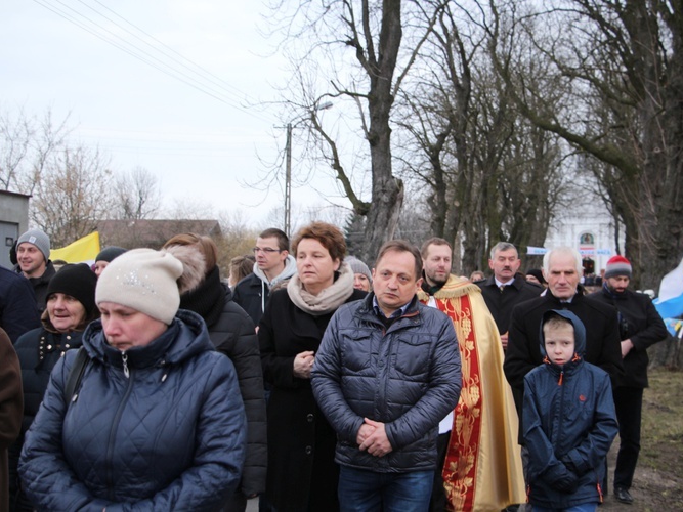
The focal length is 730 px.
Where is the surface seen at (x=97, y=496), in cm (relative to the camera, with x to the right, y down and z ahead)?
(-85, 83, 255)

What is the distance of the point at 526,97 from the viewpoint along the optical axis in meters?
21.7

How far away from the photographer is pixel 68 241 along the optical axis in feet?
86.0

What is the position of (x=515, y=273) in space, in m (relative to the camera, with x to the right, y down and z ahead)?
(1.77, 0.18, 7.40)

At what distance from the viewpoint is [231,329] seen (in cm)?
363

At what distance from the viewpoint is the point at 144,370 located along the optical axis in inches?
103

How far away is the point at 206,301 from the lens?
11.8ft

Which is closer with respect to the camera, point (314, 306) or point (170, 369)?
point (170, 369)

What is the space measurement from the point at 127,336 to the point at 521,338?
3.21 meters

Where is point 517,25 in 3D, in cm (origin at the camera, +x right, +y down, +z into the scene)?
(499, -654, 2064)

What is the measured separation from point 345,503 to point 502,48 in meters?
18.5

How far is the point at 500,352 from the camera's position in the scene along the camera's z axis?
17.4ft

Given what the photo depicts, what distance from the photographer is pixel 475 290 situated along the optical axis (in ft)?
17.7

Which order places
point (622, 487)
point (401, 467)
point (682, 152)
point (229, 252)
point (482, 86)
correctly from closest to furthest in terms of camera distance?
1. point (401, 467)
2. point (622, 487)
3. point (682, 152)
4. point (482, 86)
5. point (229, 252)

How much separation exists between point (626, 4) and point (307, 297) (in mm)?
14057

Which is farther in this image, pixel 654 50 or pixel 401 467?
pixel 654 50

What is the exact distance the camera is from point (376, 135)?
1278 centimetres

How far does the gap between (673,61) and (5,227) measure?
48.2 ft

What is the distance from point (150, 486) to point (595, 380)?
8.82 feet

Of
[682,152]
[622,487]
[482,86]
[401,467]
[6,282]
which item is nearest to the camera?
[401,467]

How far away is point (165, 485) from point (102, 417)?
32cm

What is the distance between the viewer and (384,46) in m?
12.8

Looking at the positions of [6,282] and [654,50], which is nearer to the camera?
[6,282]
